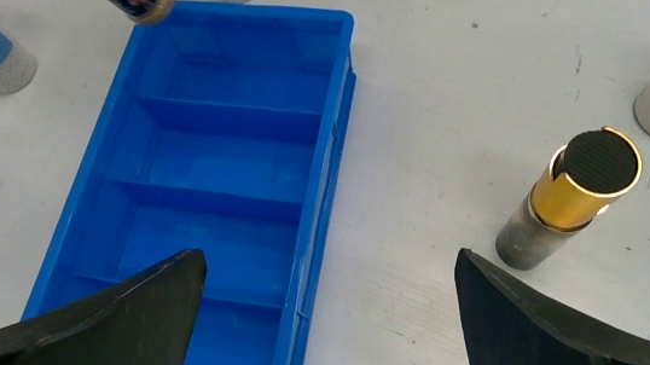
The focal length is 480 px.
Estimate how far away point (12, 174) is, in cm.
48.0
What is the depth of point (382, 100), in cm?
47.4
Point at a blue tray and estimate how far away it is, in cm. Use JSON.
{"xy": [215, 148], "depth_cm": 46.4}
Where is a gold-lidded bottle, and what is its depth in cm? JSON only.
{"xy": [596, 168], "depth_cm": 25.1}
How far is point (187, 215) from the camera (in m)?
0.441
